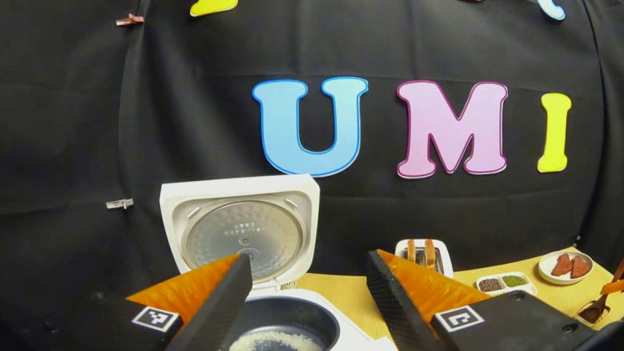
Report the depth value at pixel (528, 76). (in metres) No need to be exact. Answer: 0.59
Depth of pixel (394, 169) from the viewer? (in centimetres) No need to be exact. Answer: 73
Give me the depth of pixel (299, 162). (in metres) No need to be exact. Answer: 0.76
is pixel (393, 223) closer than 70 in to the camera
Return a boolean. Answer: True
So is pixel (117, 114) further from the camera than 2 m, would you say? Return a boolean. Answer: False
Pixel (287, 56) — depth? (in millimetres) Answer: 696
